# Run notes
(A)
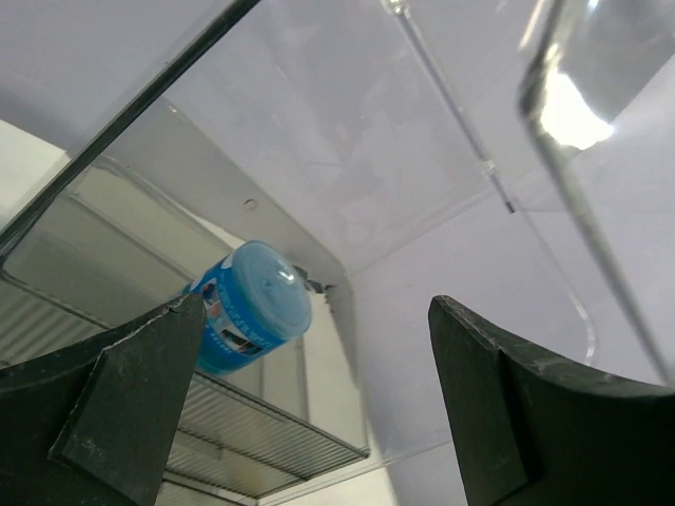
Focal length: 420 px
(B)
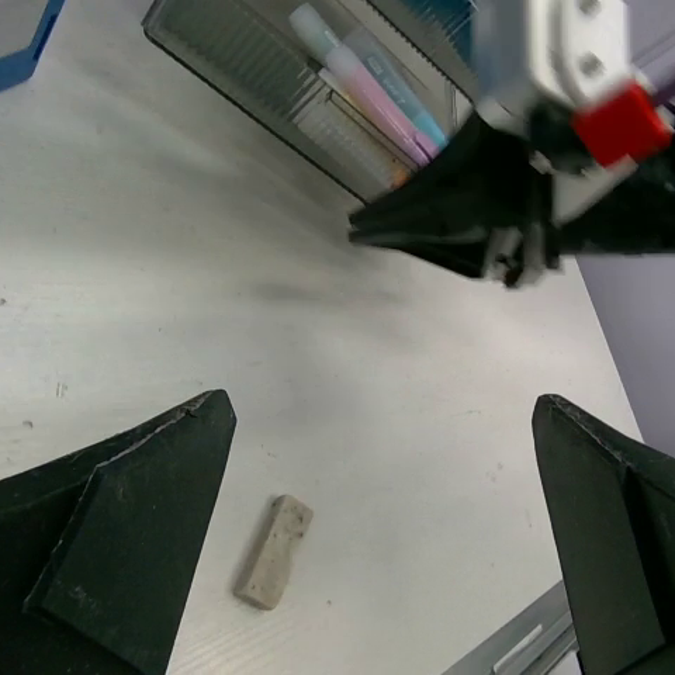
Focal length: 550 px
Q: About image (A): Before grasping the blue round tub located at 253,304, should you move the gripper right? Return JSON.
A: {"estimate": false}
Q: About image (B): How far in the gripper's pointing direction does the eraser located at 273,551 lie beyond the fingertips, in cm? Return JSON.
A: {"estimate_cm": 1.2}
